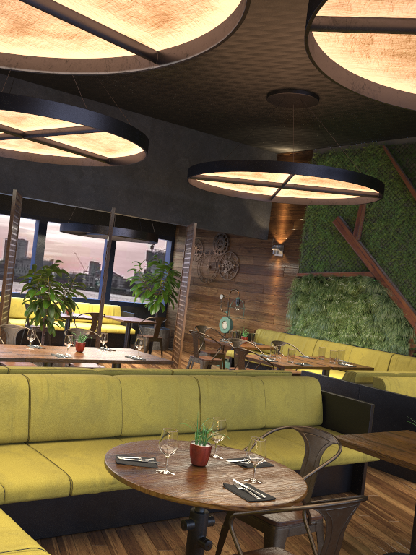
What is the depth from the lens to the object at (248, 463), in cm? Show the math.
Edges: (226, 459), (273, 466)
Real size across the view ≈ 24.9 cm
Apparent size = √((273 - 226)² + (466 - 459)²) = 48 px
Focal length ≈ 640 px
Depth = focal length × real size / apparent size = 640 × 24.9 / 48 = 332.0 cm
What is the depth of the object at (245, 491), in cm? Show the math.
Edges: (223, 484), (275, 499)
Real size across the view ≈ 24.6 cm
Apparent size = √((275 - 223)² + (499 - 484)²) = 54 px
Depth = focal length × real size / apparent size = 640 × 24.6 / 54 = 291.6 cm
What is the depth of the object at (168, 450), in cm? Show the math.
Edges: (170, 428), (164, 474)
Real size across the view ≈ 21.8 cm
Apparent size = √((170 - 164)² + (474 - 428)²) = 46 px
Depth = focal length × real size / apparent size = 640 × 21.8 / 46 = 303.3 cm
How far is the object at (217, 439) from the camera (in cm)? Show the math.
Edges: (220, 419), (216, 458)
Real size across the view ≈ 21.2 cm
Apparent size = √((220 - 216)² + (458 - 419)²) = 39 px
Depth = focal length × real size / apparent size = 640 × 21.2 / 39 = 347.9 cm
